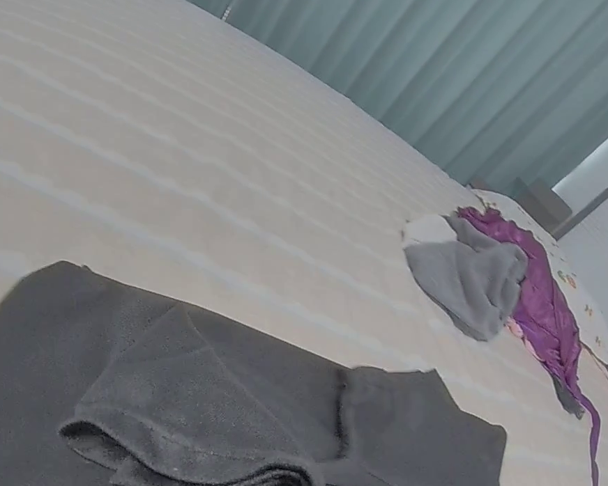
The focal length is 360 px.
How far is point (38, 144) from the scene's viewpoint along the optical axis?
27.2 centimetres

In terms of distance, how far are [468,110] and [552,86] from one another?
0.41 metres

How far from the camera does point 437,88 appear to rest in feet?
4.92

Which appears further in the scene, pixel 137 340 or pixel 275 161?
pixel 275 161

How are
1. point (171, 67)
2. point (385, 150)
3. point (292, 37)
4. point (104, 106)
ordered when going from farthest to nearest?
point (292, 37), point (385, 150), point (171, 67), point (104, 106)

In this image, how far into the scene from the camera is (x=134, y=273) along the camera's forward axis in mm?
235

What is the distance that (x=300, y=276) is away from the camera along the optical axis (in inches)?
13.32

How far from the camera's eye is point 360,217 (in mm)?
516

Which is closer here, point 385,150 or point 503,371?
point 503,371

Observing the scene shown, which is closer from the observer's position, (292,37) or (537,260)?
(537,260)

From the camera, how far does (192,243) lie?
288 millimetres

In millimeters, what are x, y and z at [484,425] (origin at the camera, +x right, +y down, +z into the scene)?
(182, 175, 304)

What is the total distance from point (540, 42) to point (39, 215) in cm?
180.4

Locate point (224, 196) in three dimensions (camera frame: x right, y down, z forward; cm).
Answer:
(-7.9, -4.7, 36.3)

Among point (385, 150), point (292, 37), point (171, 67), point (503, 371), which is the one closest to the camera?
point (503, 371)

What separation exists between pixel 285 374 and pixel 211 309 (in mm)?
70

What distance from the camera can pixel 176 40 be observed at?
27.52 inches

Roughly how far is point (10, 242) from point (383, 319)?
32.8 cm

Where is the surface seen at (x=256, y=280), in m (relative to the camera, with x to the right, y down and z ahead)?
(-0.039, 0.030, 0.299)

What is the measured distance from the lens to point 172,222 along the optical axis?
0.960 ft

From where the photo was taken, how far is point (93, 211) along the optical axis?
25.5 cm

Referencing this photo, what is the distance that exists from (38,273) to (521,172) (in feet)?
6.43

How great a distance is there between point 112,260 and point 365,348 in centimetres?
22.0
